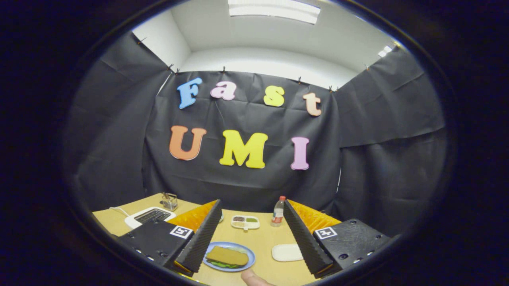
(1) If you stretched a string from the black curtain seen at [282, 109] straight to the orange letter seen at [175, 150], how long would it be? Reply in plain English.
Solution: Measured point to point, the black curtain seen at [282, 109] and the orange letter seen at [175, 150] are 101.0cm apart.
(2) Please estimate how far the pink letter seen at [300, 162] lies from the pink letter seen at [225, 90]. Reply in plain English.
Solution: The Euclidean distance from the pink letter seen at [300, 162] to the pink letter seen at [225, 90] measures 99.2cm.
